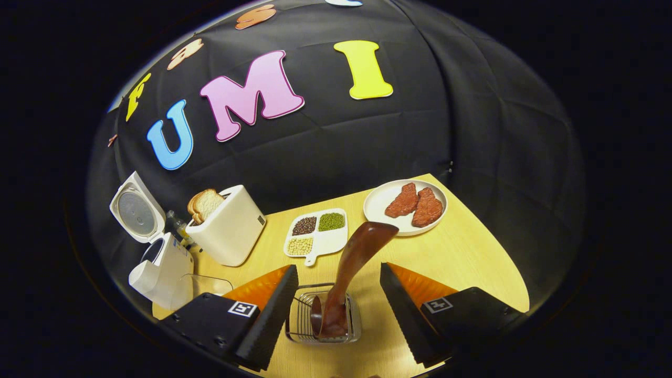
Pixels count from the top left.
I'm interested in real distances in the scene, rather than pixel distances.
dist the spot at pixel [265, 243] to the spot at pixel [334, 226]? No need to be exact. 205 millimeters
Which sits further from the lens, the spot at pixel [207, 233] or the spot at pixel [290, 71]? The spot at pixel [290, 71]
Can you tell if the spot at pixel [334, 226] is more than 220 millimeters away from the camera? Yes
Report the depth value at the spot at pixel [427, 220]. No need to be exact. 304 millimeters
